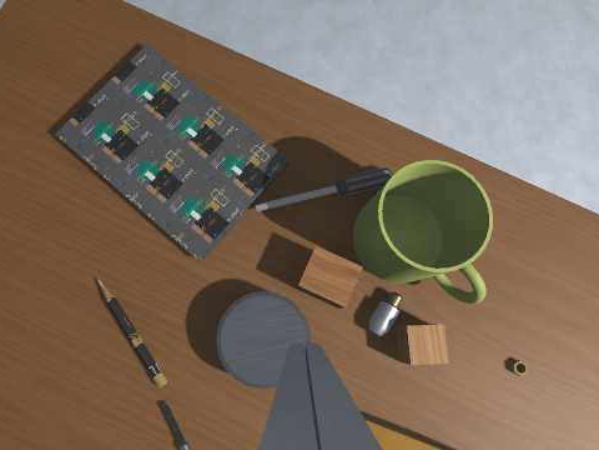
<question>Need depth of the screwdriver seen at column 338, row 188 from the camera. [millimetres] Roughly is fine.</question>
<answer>approximately 476mm</answer>
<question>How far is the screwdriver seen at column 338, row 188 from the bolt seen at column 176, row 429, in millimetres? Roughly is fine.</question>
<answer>approximately 273mm</answer>
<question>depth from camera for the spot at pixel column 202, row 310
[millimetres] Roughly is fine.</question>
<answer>approximately 457mm</answer>
